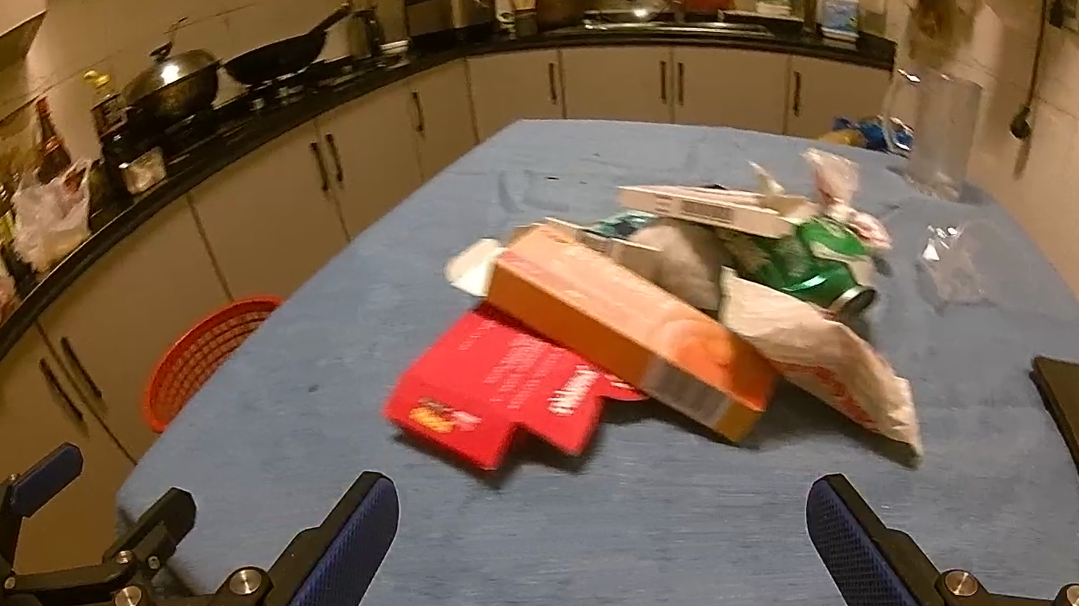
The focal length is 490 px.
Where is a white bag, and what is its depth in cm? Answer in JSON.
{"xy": [837, 364], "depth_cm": 21.6}
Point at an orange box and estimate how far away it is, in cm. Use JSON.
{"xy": [629, 330], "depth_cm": 23.6}
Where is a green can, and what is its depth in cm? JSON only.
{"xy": [820, 261], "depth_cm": 27.3}
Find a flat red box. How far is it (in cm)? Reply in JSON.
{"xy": [499, 393], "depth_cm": 23.0}
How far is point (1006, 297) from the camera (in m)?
0.321
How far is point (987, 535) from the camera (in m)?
0.169
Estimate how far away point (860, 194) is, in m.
0.468
